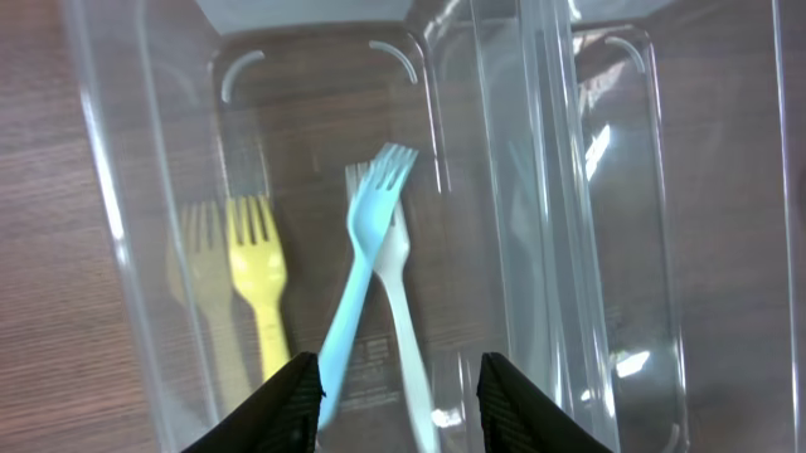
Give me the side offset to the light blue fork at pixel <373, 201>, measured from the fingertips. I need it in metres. 0.016 m left
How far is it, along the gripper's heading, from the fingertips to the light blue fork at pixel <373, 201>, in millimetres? 133 mm
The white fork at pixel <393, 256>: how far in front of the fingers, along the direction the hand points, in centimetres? 12.7 cm
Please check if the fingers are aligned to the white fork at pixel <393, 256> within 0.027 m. no
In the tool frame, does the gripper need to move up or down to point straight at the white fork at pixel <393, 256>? down
